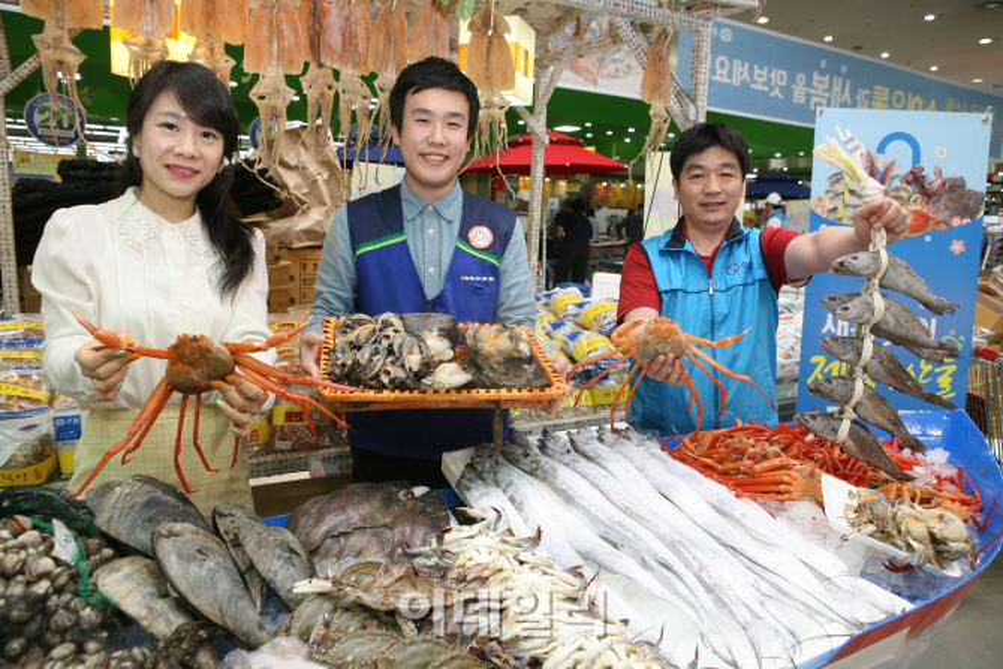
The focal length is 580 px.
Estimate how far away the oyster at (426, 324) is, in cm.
150.4
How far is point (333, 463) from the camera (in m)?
2.21
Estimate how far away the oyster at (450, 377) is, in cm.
132.1
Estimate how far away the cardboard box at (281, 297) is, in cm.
387.7
